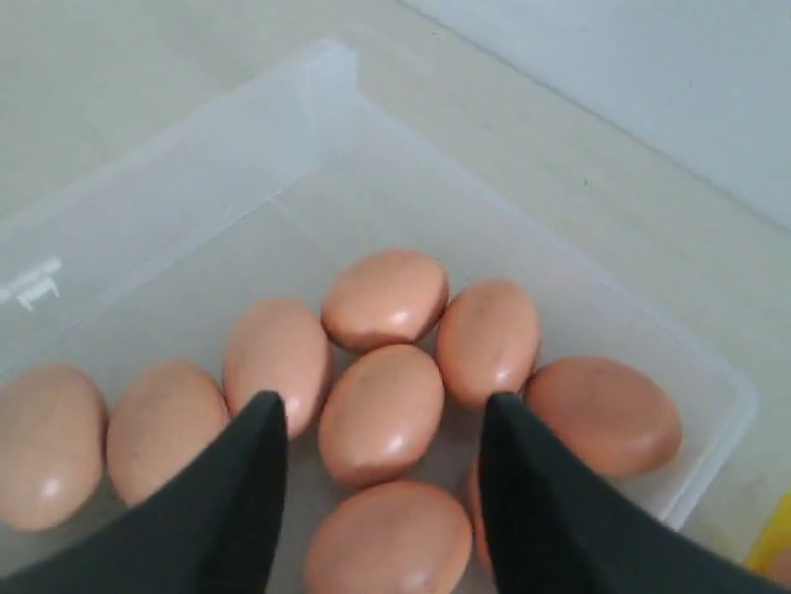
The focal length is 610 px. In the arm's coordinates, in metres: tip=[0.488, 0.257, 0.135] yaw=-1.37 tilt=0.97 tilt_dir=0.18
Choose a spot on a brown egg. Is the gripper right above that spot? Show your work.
Brown egg: at (399, 537)
Where the gripper would land: (378, 540)
Error right in the image ≈ 0.007 m
Error up in the image ≈ 0.002 m
Image right, in the arm's axes = (cos(yaw), sin(yaw)) = (cos(-1.37), sin(-1.37)) = (0.199, -0.980)
Image up, in the arm's axes = (-sin(yaw), cos(yaw)) = (0.980, 0.199)
Move = error right * image right + error up * image up = 0.007 * (0.199, -0.980) + 0.002 * (0.980, 0.199) = (0.003, -0.006) m
Goal = tip + move = (0.488, 0.257) + (0.003, -0.006) = (0.491, 0.251) m
Length of the move = sqrt(0.003^2 + (-0.006)^2) = 0.007 m
Lined up (within 0.02 m)? 0.007 < 0.02, so yes
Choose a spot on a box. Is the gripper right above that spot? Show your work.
Box: at (289, 180)
Where the gripper would land: (378, 540)
Error right in the image ≈ -0.049 m
Error up in the image ≈ 0.189 m
Image right, in the arm's axes = (cos(yaw), sin(yaw)) = (cos(-1.37), sin(-1.37)) = (0.199, -0.980)
Image up, in the arm's axes = (-sin(yaw), cos(yaw)) = (0.980, 0.199)
Move = error right * image right + error up * image up = -0.049 * (0.199, -0.980) + 0.189 * (0.980, 0.199) = (0.175, 0.086) m
Goal = tip + move = (0.488, 0.257) + (0.175, 0.086) = (0.663, 0.343) m
Length of the move = sqrt(0.175^2 + 0.086^2) = 0.195 m
Lined up (within 0.02 m)? 0.195 >= 0.02, so no
